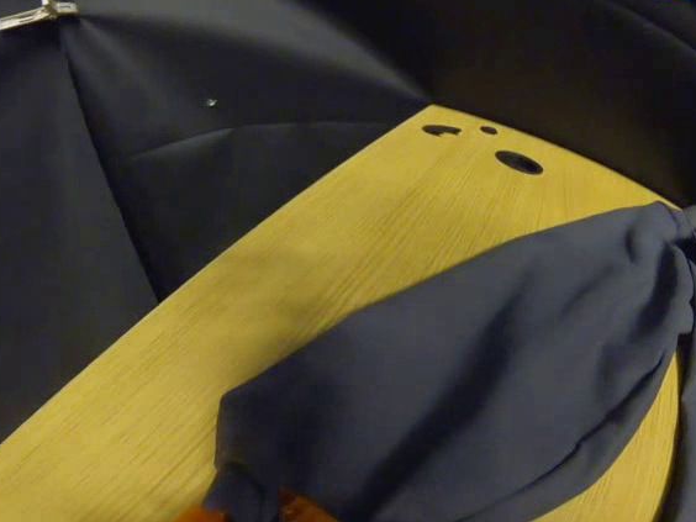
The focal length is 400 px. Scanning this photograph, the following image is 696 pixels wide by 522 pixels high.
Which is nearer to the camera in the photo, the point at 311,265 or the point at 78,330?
the point at 311,265

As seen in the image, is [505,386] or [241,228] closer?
[505,386]

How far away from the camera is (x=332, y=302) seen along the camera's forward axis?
22.1cm

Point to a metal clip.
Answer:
(36,14)

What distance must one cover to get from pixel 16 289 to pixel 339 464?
1.627ft

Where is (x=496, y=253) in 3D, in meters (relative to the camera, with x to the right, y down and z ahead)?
(0.094, -0.008, 0.237)

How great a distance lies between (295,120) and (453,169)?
0.232m

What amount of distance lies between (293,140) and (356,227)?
0.928 feet

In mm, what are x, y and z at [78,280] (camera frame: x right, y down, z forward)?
(-366, 18, 452)

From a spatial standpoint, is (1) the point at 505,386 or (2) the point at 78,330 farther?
(2) the point at 78,330

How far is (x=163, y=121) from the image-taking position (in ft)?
1.455

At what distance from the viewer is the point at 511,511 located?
121 mm

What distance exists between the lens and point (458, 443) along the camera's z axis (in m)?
0.143

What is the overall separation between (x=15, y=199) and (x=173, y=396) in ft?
1.338

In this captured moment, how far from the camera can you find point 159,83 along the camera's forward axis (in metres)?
0.419

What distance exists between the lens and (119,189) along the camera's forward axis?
0.456 meters

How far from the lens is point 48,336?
43.2cm

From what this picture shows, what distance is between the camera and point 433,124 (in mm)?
469
